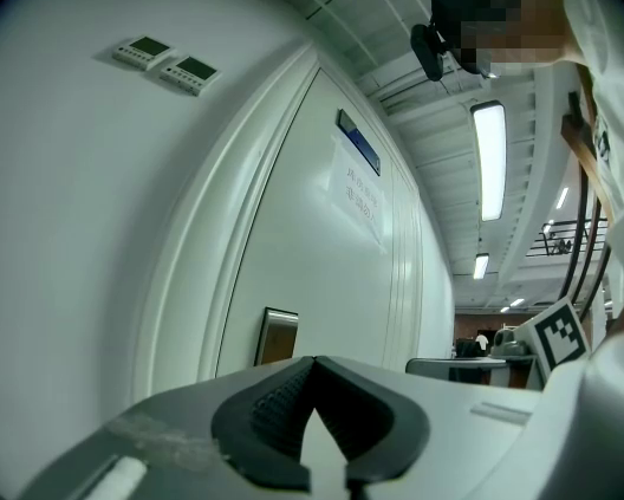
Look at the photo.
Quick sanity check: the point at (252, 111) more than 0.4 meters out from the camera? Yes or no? no
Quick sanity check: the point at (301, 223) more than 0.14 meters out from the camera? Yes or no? yes
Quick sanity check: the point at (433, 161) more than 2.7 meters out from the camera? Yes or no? no
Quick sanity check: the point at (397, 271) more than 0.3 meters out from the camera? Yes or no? yes
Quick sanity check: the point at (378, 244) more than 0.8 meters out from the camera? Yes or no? no
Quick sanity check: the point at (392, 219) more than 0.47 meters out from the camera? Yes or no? yes
